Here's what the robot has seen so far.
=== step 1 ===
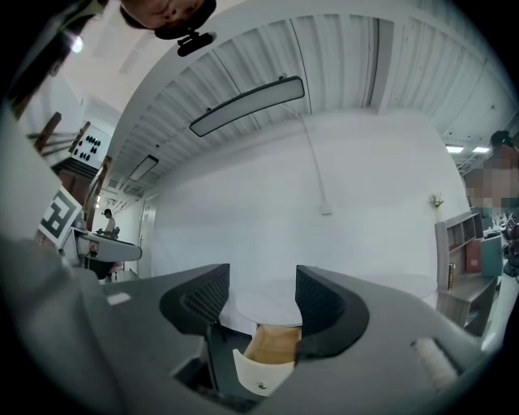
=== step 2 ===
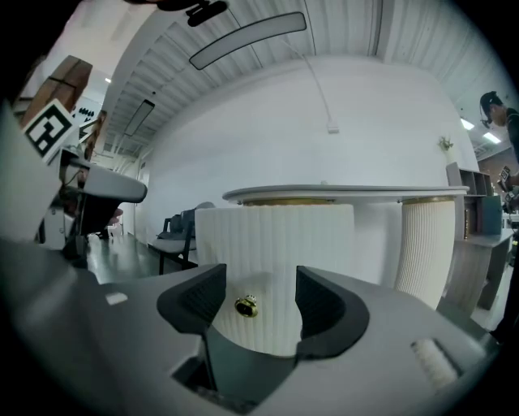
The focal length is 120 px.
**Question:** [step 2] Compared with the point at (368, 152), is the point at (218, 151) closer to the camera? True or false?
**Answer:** false

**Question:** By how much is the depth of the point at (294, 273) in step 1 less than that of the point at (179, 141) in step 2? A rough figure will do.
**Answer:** 53 centimetres

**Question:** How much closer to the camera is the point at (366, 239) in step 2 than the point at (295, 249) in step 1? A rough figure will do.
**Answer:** 34 centimetres

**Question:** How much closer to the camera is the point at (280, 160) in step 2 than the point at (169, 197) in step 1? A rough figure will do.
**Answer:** 97 centimetres

